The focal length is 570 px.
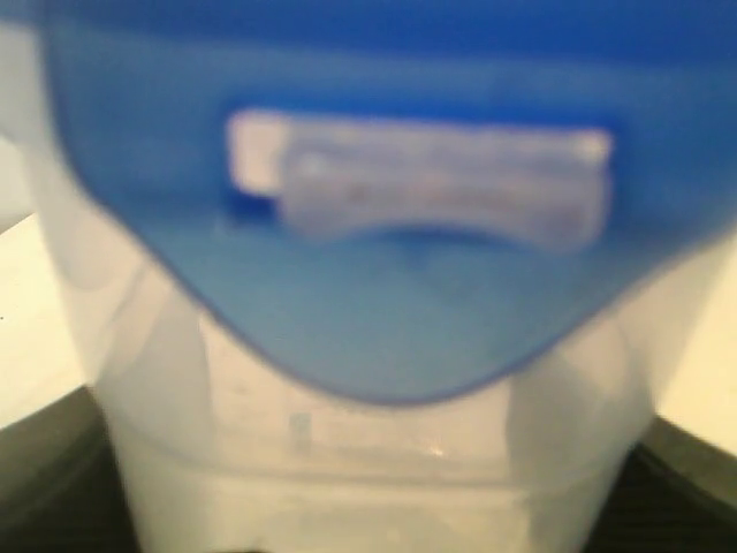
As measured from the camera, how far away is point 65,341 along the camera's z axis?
342 mm

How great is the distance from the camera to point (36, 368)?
12.67 inches

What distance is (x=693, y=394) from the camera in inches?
10.48

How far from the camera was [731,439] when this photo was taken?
9.55 inches

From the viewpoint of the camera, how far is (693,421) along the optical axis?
0.827 feet

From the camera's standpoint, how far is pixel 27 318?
1.200 ft

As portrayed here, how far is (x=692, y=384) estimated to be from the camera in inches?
10.70

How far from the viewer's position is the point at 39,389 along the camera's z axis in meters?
0.305
